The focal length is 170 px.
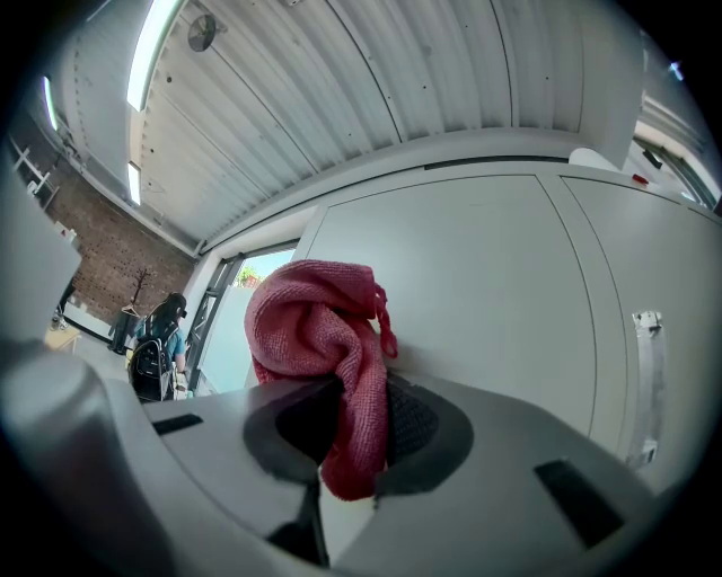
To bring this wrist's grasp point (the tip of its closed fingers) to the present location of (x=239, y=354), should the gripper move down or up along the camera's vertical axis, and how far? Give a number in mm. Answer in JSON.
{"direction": "down", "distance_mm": 675}

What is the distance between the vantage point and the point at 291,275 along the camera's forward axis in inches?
3.48

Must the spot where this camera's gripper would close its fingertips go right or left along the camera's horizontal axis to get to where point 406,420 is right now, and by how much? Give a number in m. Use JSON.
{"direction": "right", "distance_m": 0.030}

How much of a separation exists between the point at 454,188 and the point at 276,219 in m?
1.707

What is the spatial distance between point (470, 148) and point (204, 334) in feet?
12.048

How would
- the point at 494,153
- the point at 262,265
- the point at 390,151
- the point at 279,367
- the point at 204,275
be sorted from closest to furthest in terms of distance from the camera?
the point at 279,367
the point at 494,153
the point at 390,151
the point at 262,265
the point at 204,275

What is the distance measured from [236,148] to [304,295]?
6.304 feet

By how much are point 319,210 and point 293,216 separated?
4.415 feet

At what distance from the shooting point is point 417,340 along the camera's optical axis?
107 mm

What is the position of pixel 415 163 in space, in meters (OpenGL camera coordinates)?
(0.341, 0.740, -0.881)

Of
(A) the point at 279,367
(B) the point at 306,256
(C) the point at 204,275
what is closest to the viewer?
(A) the point at 279,367

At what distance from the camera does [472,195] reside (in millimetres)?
138

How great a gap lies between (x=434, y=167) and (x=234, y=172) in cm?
188.2

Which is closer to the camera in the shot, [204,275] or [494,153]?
[494,153]

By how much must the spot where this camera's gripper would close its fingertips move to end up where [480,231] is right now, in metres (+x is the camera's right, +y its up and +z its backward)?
(0.105, 0.097, -0.013)

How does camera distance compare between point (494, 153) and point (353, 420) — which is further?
point (494, 153)

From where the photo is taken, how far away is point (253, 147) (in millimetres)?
1078

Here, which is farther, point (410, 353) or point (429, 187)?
point (429, 187)

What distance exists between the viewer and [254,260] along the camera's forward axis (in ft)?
7.108

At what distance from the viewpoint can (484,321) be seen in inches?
3.63

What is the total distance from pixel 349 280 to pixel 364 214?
13.0 centimetres

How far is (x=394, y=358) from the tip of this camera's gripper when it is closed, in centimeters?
3.2

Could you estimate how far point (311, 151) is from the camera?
1108mm

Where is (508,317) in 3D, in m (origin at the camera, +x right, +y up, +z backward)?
(0.093, -0.020, -0.086)

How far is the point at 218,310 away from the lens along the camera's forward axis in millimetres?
2076

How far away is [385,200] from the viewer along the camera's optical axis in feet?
0.626

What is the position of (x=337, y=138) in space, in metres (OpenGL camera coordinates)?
(-0.154, 1.052, -0.986)
